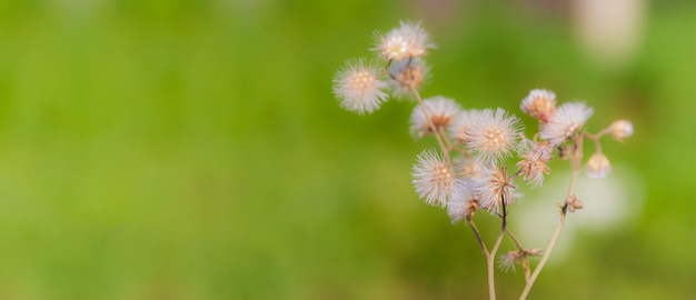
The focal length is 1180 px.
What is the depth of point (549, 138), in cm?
24.5
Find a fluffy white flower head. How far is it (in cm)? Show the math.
Location: (434, 179)
Edge pixels: (421, 152), (446, 205)
Size in pixels = √((446 - 421)² + (205 - 152)²) = 59 px
Physical size ≈ 1.2 cm
Depth = focal length · physical size / size in pixels = 1180 · 1.2 / 59 = 24.0 cm
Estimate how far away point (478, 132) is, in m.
0.239
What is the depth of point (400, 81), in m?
0.267
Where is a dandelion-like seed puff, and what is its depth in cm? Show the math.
Location: (405, 42)
Edge pixels: (375, 49), (429, 37)
Size in pixels = √((429 - 375)² + (49 - 37)²) = 55 px
Physical size ≈ 1.2 cm
Depth = focal length · physical size / size in pixels = 1180 · 1.2 / 55 = 25.7 cm
